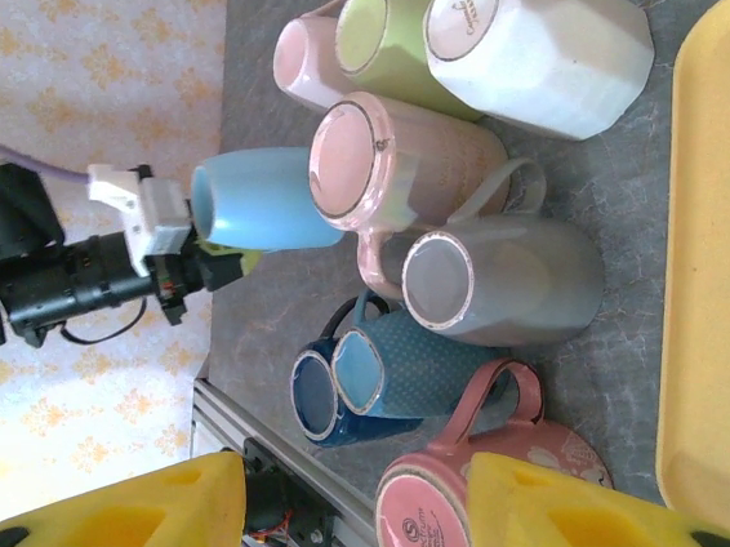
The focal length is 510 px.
For the tool tip to get to the pale pink ceramic mug near x=308, y=76, move it 4 centimetres to the left, 5 centimetres up and 34 centimetres forward.
The yellow tray near x=710, y=431 lies to the gripper's right.
In the pointing direction, the distance still to close between the jaws and the yellow tray near x=710, y=431 is 13 centimetres.
